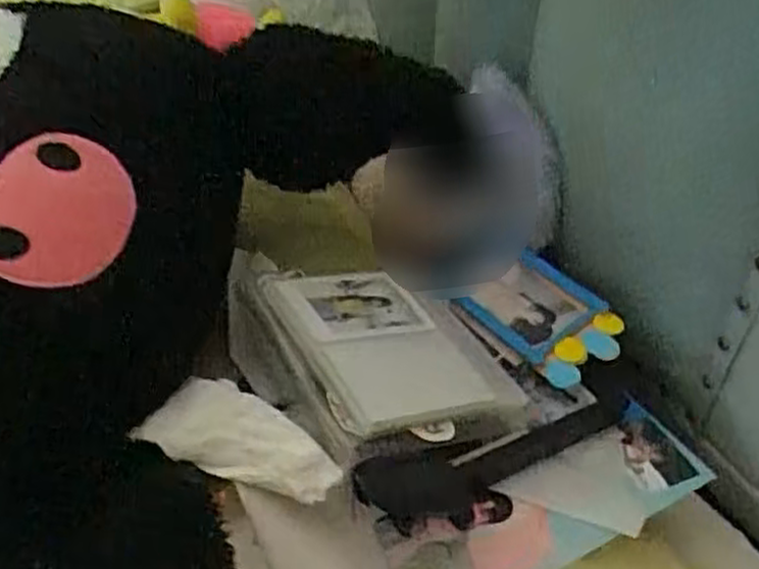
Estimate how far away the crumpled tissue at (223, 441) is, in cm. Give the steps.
Edges: (161, 406), (342, 477)
Real span ≈ 10.5 cm
Span in pixels = √((342 − 161)² + (477 − 406)²) = 194 px
Focal length ≈ 800 px
Depth = focal length × real span / span in pixels = 800 × 10.5 / 194 = 43.3 cm
